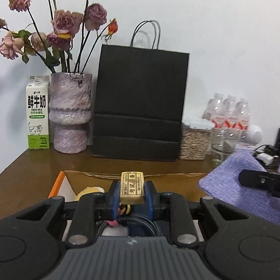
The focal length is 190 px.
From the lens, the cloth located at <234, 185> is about 19.6 centimetres away.
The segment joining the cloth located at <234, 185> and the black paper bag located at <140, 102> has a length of 37.4 centimetres.
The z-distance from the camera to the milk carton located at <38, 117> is 51.2 centimetres.
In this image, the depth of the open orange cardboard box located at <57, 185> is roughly 25.8 centimetres.
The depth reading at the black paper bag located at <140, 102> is 51.7 centimetres.
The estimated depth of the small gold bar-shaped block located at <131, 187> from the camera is 13.7 centimetres.
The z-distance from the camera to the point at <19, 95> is 57.3 centimetres.
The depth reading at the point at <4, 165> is 65.1 centimetres.
